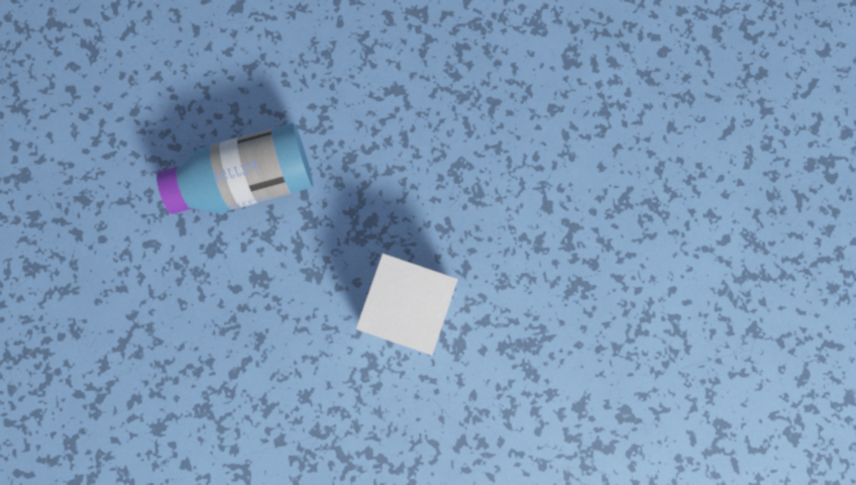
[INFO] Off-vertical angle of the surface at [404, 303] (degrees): 90
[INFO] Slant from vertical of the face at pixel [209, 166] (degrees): 83
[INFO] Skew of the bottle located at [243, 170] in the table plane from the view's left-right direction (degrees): 16
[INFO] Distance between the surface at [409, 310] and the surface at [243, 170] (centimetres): 14.1
